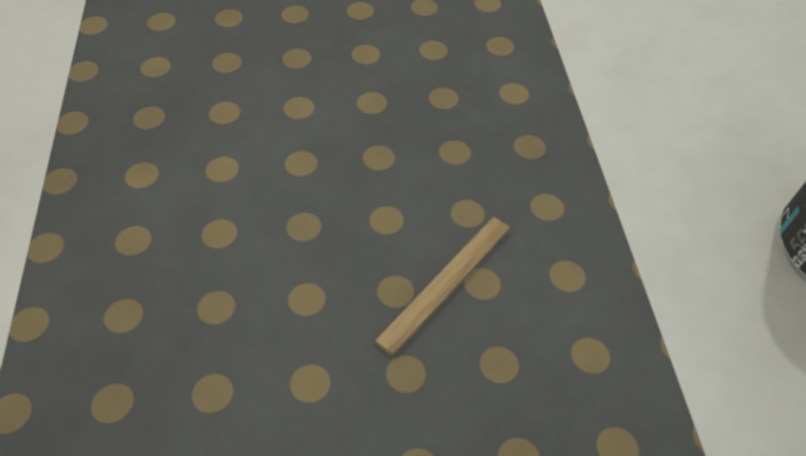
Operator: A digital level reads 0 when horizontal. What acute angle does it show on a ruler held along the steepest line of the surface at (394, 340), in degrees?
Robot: About 0 deg.
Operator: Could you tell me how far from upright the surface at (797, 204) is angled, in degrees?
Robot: About 0 deg.
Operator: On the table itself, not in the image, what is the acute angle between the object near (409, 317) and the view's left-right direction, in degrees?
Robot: About 50 deg.
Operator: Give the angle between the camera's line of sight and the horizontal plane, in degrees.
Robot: About 55 deg.
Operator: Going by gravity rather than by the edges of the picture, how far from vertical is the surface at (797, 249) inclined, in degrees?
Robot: About 0 deg.
